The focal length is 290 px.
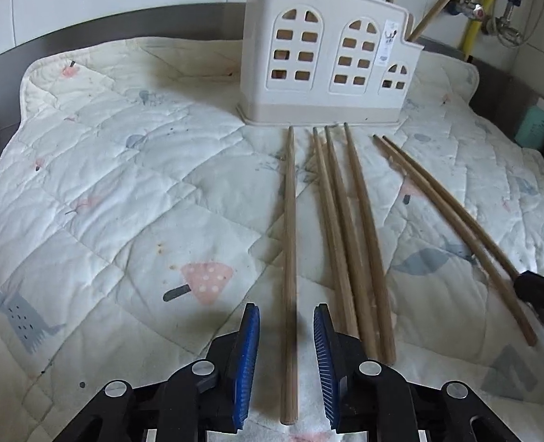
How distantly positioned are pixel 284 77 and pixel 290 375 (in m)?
0.237

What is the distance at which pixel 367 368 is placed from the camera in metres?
0.072

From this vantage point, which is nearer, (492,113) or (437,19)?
(437,19)

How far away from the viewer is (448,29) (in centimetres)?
38.6

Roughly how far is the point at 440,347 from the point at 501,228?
153 millimetres

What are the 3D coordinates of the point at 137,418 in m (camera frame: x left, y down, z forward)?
(0.039, 0.054, 0.061)

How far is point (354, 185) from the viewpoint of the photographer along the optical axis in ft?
0.703

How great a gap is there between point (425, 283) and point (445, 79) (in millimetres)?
471

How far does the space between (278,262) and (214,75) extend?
0.308 meters

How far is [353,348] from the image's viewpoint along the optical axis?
8.5 cm

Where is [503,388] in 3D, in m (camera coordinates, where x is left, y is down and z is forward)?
(-0.131, 0.093, 0.104)

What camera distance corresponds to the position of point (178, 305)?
133mm

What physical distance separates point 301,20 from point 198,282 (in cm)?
22.0

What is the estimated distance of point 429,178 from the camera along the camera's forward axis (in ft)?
0.765

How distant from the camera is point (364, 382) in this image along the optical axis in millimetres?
69

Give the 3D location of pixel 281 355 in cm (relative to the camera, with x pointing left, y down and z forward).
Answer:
(-0.4, 6.0, 12.0)

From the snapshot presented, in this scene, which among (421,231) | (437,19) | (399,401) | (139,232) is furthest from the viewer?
(437,19)

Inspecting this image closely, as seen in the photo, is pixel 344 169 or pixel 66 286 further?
pixel 344 169

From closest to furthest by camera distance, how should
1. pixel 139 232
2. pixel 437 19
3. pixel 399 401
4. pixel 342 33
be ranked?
1. pixel 399 401
2. pixel 139 232
3. pixel 342 33
4. pixel 437 19

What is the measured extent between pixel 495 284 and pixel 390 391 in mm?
159

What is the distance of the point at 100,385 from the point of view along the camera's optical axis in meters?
0.098

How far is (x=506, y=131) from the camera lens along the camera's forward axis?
0.469 meters

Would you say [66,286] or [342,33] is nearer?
[66,286]
